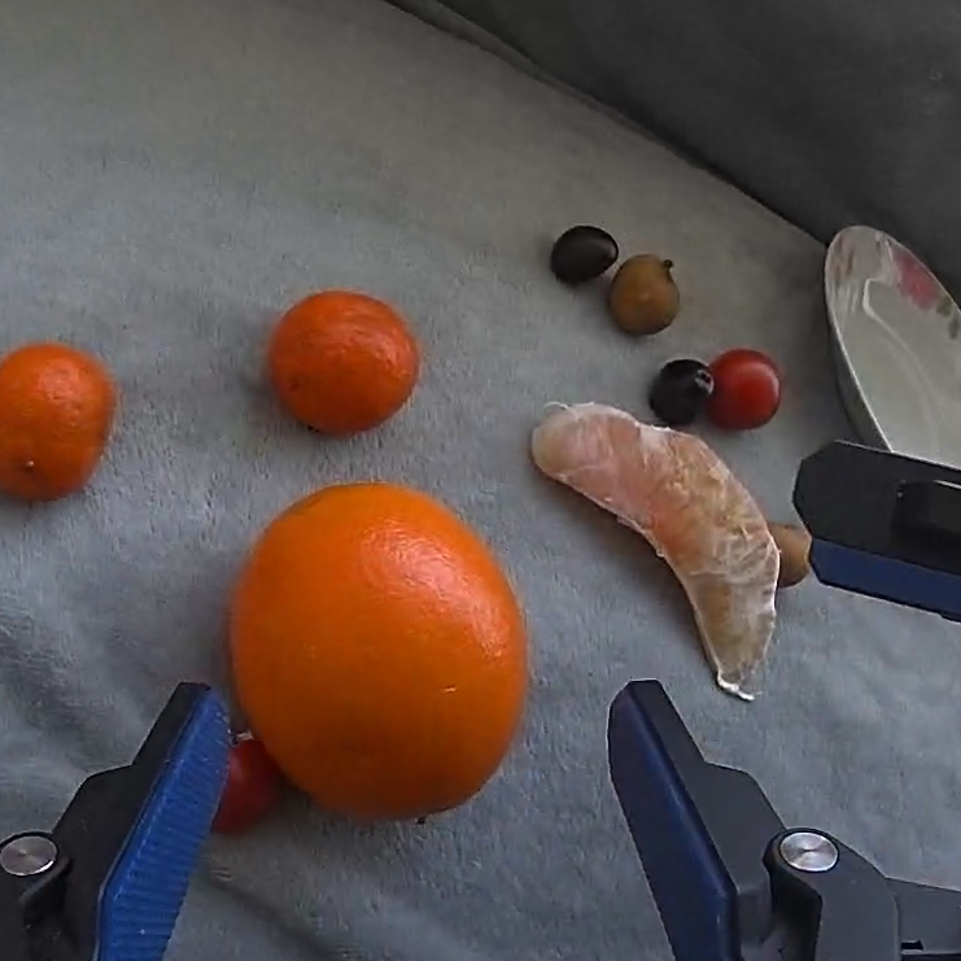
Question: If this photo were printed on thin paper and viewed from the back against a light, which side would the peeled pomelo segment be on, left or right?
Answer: left

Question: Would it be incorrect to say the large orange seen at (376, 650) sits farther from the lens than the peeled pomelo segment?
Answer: yes

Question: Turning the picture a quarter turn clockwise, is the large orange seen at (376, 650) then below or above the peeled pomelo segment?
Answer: above

